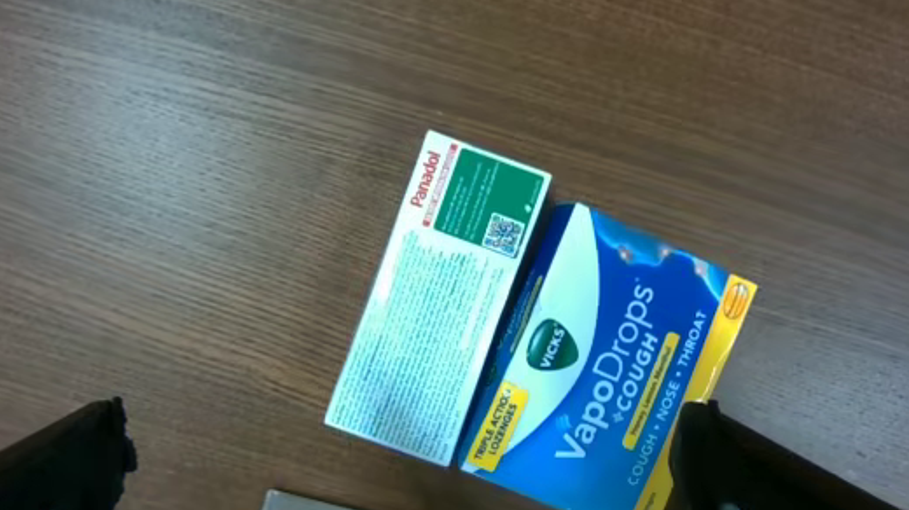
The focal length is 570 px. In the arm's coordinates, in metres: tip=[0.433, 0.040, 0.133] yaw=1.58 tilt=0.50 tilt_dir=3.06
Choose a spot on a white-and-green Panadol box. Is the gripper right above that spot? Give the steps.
White-and-green Panadol box: at (437, 299)
Spot straight below the gripper: (384, 332)
Error right in the image ≈ 0.020 m
Error up in the image ≈ 0.013 m
Image right, in the arm's axes = (cos(yaw), sin(yaw)) = (cos(1.58), sin(1.58)) = (-0.009, 1.000)
Image up, in the arm's axes = (-sin(yaw), cos(yaw)) = (-1.000, -0.009)
Move = error right × image right + error up × image up = 0.020 × (-0.009, 1.000) + 0.013 × (-1.000, -0.009) = (-0.013, 0.020) m
Goal = tip + move = (0.433, 0.040) + (-0.013, 0.020) = (0.420, 0.060) m
Distance to move = √((-0.013)² + 0.020²) = 0.024 m
Lined up (within 0.02 m)? 0.024 ≥ 0.02, so no
